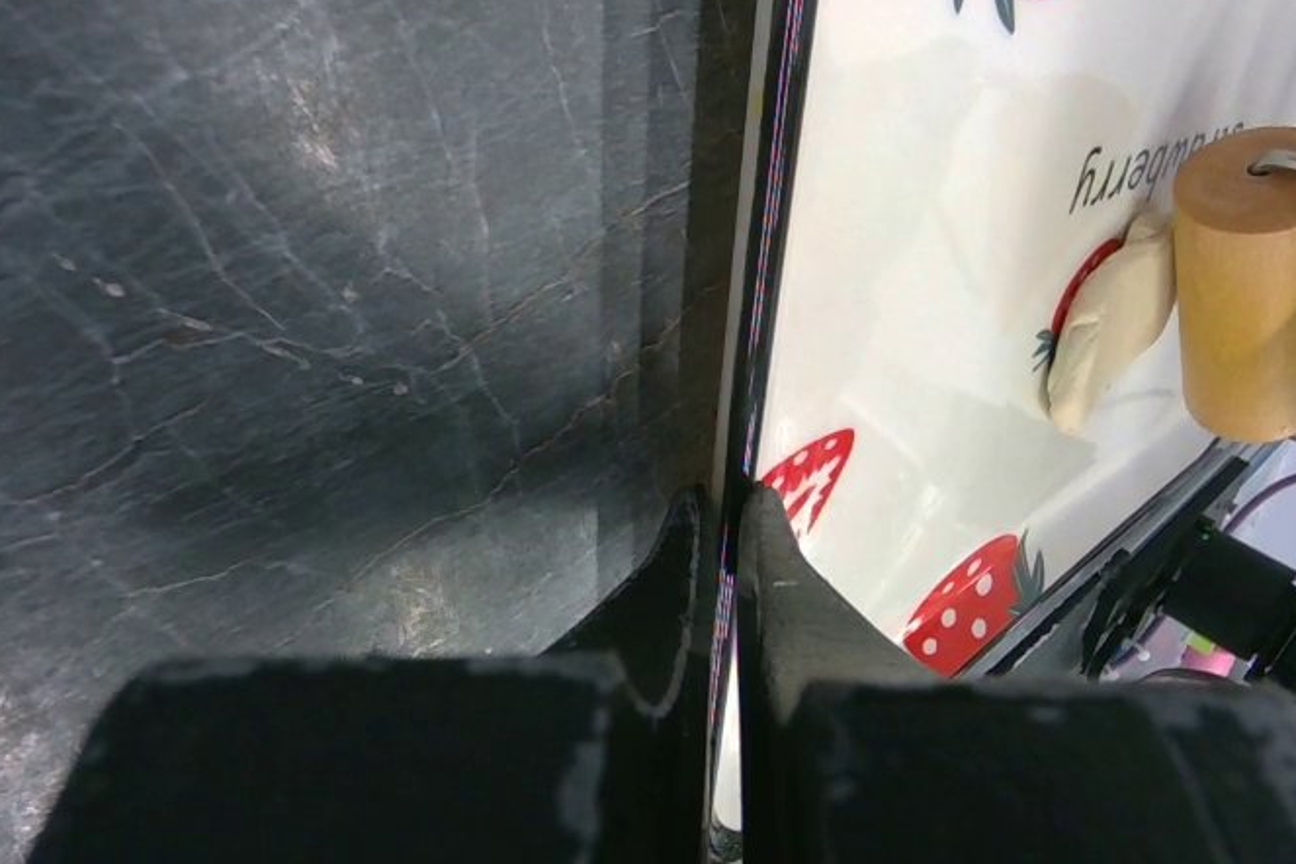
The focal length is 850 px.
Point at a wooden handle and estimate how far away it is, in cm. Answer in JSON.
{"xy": [1257, 223], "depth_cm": 20.8}
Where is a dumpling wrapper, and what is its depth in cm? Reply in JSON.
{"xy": [1124, 296], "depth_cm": 24.0}
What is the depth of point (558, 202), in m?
0.109
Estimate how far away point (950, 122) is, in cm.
15.5
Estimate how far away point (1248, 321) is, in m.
0.225
